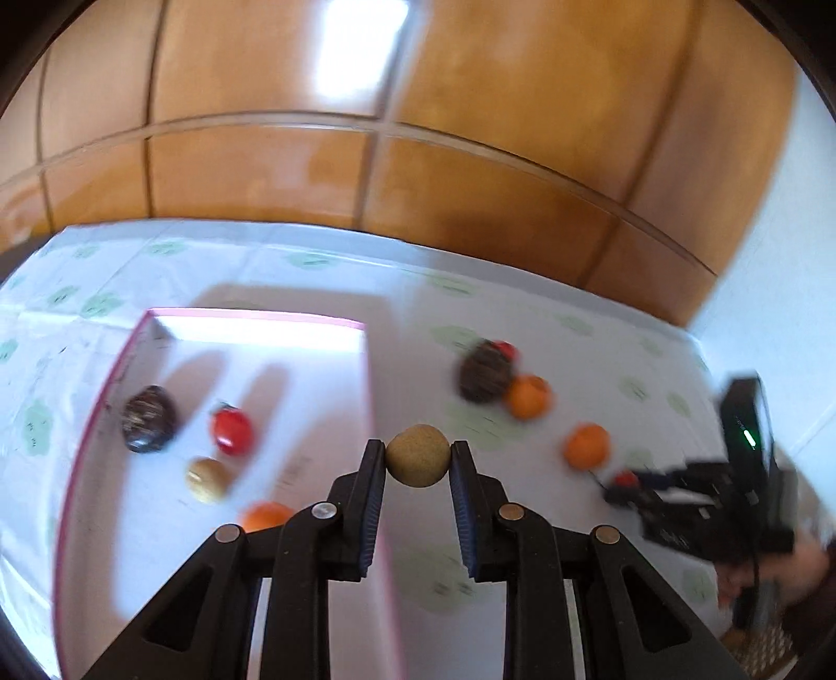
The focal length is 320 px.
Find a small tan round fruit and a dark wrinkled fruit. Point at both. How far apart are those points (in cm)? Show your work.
Small tan round fruit: at (418, 454), depth ~ 11.0 cm
Dark wrinkled fruit: at (149, 419), depth ~ 14.4 cm
Offset across the image ~ 16.3 cm
Depth offset = 14.4 - 11.0 = 3.4 cm
Distance = sqrt(offset across the image**2 + depth offset**2) = sqrt(16.3**2 + 3.4**2) = 16.7 cm
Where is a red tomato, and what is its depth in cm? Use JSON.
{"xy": [231, 432], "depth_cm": 16.3}
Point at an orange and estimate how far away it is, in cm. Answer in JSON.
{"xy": [267, 516], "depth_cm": 13.3}
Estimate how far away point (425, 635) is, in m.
0.131
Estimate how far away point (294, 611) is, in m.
0.044
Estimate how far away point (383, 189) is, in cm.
39.9
